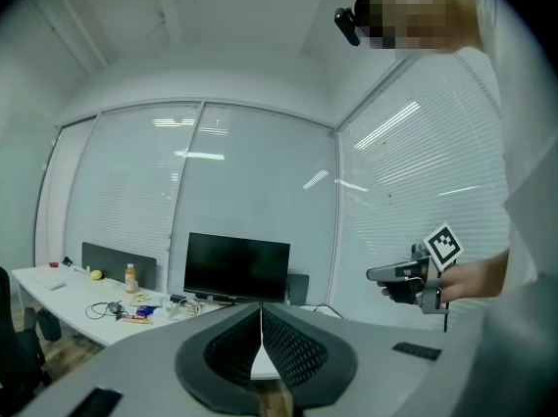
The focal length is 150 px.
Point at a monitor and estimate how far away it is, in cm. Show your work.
Location: (228, 266)
Opposite edges: (187, 262), (286, 273)
Span in the image = √((286 − 187)² + (273 − 262)²) = 100 px
True span ≈ 60.1 cm
Depth = focal length × true span / span in the image = 150 × 60.1 / 100 = 90.2 cm
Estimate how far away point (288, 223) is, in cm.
109.3
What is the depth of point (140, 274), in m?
0.862
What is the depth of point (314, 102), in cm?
122.8
